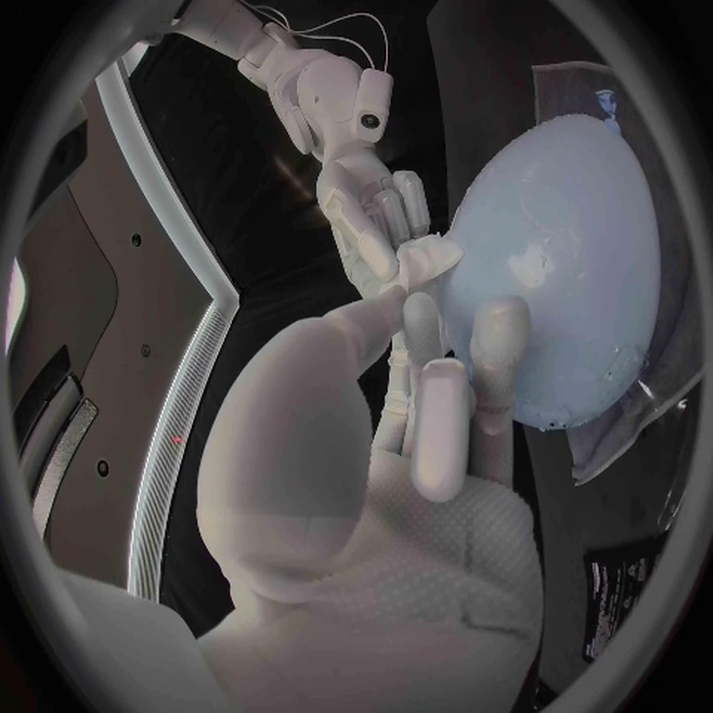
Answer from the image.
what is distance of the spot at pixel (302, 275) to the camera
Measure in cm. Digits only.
127.3
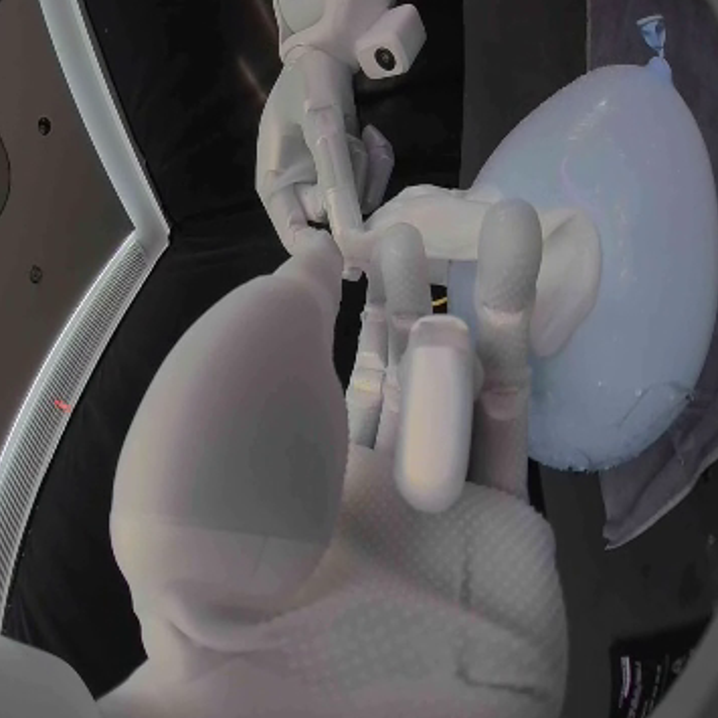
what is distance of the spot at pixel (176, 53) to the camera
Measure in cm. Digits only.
66.7
